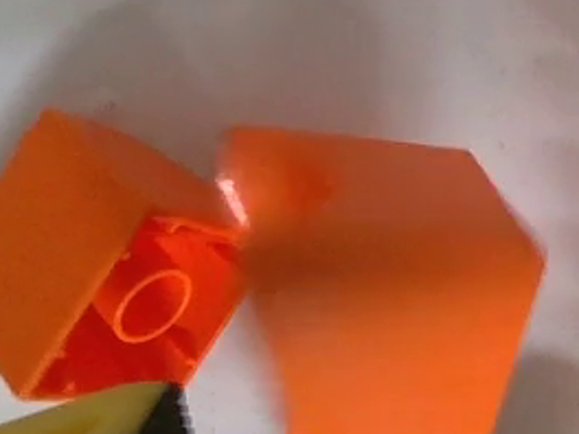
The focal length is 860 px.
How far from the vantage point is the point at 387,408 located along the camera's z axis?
0.110 m

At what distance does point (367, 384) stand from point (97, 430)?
0.037 metres

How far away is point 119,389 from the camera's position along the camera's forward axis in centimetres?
9.3

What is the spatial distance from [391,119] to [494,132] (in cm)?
1.9

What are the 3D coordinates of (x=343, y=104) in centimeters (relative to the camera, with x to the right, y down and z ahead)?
(0.9, -2.0, 14.9)

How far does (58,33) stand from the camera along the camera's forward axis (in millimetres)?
142

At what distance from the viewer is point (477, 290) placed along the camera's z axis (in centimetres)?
10.7

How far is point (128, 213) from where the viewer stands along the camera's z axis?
12.2cm

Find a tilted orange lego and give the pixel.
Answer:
(382, 292)

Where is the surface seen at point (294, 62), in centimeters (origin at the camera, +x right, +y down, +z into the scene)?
(0.1, -2.7, 14.6)

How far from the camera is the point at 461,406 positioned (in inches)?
4.35

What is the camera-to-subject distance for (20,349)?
0.417 feet

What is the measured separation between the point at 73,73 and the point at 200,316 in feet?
0.147

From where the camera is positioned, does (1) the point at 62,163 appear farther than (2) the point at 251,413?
No

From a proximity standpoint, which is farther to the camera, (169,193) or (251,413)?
(251,413)

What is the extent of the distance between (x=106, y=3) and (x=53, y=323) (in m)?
0.052

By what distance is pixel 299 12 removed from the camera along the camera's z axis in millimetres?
144
